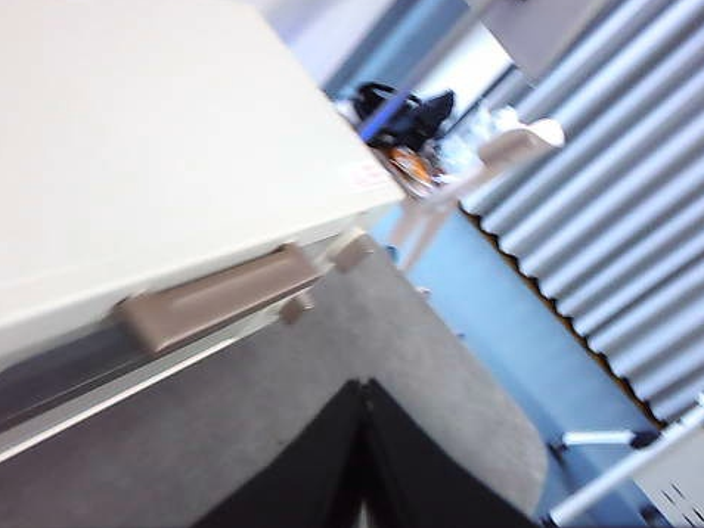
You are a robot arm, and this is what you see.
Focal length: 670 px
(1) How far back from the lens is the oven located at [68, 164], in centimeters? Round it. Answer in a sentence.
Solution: The oven located at [68, 164] appears at a camera distance of 29 cm.
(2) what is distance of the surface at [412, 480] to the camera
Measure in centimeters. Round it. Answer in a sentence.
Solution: The camera sees the surface at [412, 480] at a depth of 9 cm.
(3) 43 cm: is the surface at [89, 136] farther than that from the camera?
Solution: No
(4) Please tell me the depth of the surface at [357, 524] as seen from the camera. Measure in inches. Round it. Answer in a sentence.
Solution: The distance from the camera to the surface at [357, 524] is 5 in.
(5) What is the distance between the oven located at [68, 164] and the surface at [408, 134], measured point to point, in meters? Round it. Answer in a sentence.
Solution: The distance from the oven located at [68, 164] to the surface at [408, 134] is 1.72 m.
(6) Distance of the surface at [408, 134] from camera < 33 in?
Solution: No
